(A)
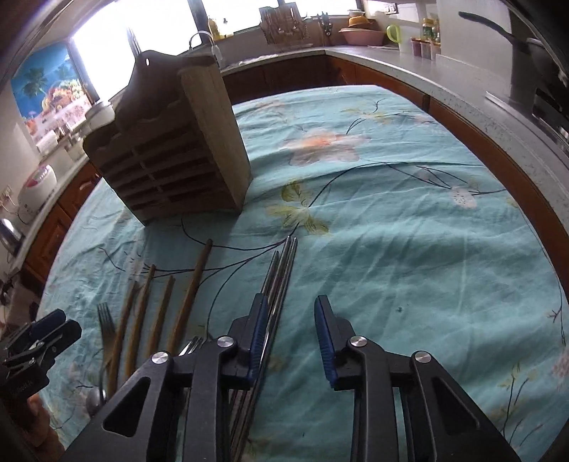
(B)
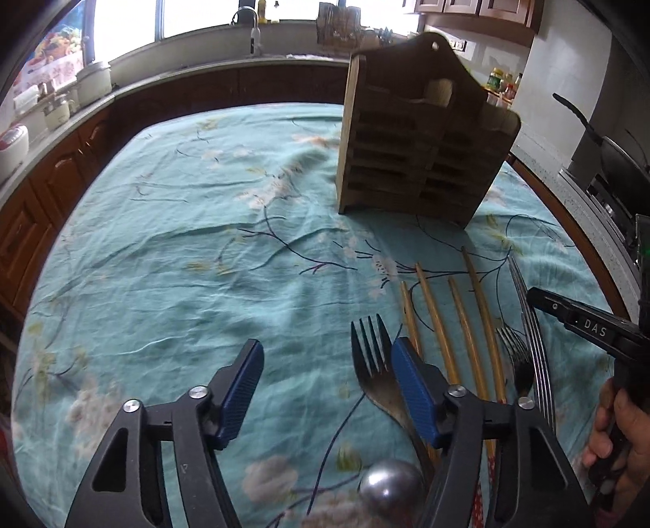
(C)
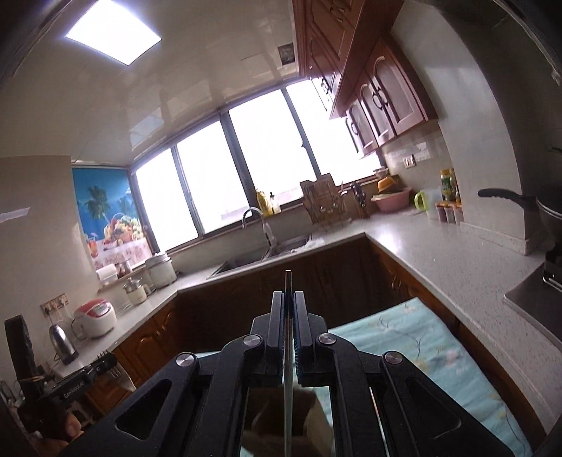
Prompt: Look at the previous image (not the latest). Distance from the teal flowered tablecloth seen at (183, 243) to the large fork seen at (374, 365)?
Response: The 3D distance between the large fork seen at (374, 365) and the teal flowered tablecloth seen at (183, 243) comes to 19.0 centimetres.

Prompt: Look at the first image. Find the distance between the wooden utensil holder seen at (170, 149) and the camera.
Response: The camera sees the wooden utensil holder seen at (170, 149) at a depth of 13.8 centimetres.

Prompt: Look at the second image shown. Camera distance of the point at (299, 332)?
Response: The estimated depth of the point at (299, 332) from the camera is 17.4 centimetres.

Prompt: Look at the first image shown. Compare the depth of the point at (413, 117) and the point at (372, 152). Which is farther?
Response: Between the point at (413, 117) and the point at (372, 152), the greater distance from the camera belongs to the point at (413, 117).

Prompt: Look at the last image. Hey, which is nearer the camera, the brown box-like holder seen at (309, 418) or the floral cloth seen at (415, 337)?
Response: Measured from the camera, the closer of the brown box-like holder seen at (309, 418) and the floral cloth seen at (415, 337) is the brown box-like holder.

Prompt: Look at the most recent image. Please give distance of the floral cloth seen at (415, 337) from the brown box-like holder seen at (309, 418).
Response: Between the floral cloth seen at (415, 337) and the brown box-like holder seen at (309, 418), the distance is 31.7 centimetres.

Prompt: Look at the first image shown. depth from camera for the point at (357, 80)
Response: The point at (357, 80) is at a depth of 57.2 centimetres.

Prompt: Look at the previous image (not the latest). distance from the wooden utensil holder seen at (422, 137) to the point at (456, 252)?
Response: Straight-line distance, the wooden utensil holder seen at (422, 137) to the point at (456, 252): 12.0 centimetres.

